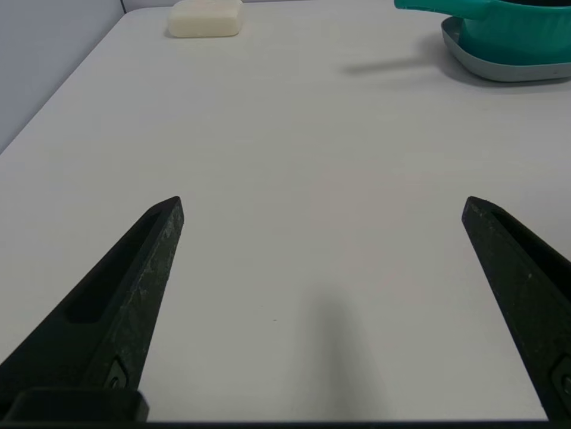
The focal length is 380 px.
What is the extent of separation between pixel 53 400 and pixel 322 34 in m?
0.477

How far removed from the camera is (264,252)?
22.8 cm

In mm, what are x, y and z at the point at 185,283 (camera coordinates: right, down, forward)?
(-56, 39, 216)

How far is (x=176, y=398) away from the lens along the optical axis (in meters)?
0.171

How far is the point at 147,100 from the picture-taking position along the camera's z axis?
1.215 ft

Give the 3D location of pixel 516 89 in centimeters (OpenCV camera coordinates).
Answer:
(21.2, -11.4, 34.6)

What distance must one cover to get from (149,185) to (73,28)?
0.946ft

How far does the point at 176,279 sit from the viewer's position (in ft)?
0.714

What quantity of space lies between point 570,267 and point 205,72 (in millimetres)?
388

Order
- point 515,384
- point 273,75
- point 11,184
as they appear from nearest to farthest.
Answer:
point 515,384, point 11,184, point 273,75

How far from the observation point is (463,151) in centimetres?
28.5

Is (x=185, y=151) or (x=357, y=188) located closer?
(x=357, y=188)

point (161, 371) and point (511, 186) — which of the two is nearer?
point (161, 371)

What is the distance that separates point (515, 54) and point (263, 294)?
31.8 cm

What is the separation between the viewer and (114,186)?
0.921 ft

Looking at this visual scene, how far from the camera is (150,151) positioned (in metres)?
0.309

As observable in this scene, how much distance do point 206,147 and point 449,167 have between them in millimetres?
185

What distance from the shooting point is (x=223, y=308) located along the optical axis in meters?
0.203

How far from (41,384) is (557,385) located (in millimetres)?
99

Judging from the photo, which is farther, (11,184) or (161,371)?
(11,184)

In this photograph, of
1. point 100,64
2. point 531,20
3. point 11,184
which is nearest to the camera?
point 11,184

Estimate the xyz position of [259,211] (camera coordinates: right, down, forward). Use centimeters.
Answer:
(-1.7, -0.2, 25.2)

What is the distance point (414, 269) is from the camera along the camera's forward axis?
0.698ft
